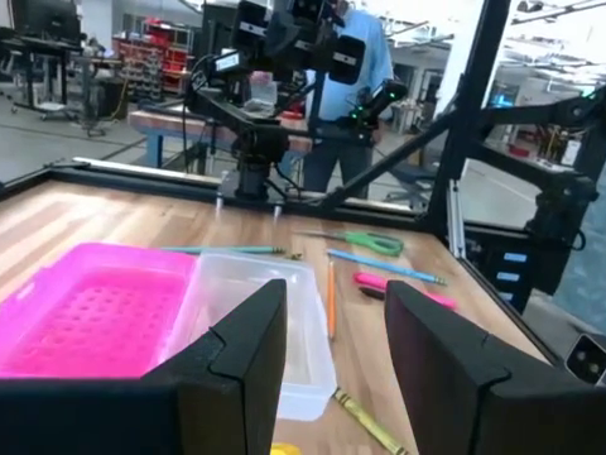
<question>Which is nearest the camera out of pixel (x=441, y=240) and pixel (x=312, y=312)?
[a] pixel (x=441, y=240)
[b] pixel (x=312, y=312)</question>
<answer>[b] pixel (x=312, y=312)</answer>
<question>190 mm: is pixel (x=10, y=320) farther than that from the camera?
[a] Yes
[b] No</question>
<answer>[a] Yes</answer>
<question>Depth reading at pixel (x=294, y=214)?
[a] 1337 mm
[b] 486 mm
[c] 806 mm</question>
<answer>[c] 806 mm</answer>
